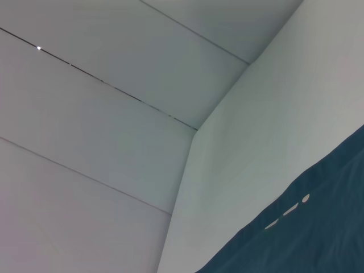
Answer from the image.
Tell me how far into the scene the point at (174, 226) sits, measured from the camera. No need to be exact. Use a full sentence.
In camera coordinates, the point at (174, 226) has a depth of 41 in.
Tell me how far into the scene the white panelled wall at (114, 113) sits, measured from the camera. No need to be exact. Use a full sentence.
In camera coordinates, the white panelled wall at (114, 113) has a depth of 48 in.
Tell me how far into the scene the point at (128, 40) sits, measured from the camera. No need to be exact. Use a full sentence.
In camera coordinates, the point at (128, 40) has a depth of 44 in.
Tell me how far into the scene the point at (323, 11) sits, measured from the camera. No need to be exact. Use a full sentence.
In camera coordinates, the point at (323, 11) has a depth of 30 in.
